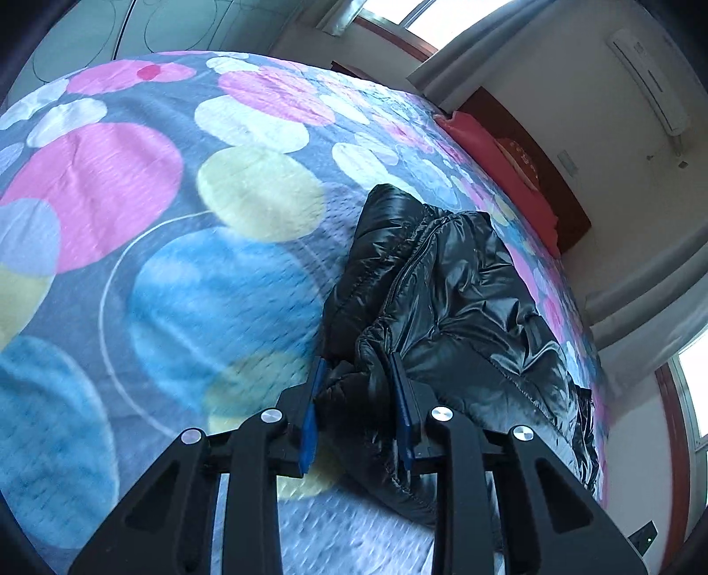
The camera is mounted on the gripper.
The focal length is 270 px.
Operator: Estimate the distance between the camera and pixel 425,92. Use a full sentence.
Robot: From the look of it, pixel 425,92 is 125.9 cm from the camera.
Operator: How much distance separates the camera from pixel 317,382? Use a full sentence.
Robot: The camera is separated from pixel 317,382 by 9.7 cm.
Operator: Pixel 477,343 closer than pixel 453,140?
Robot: yes
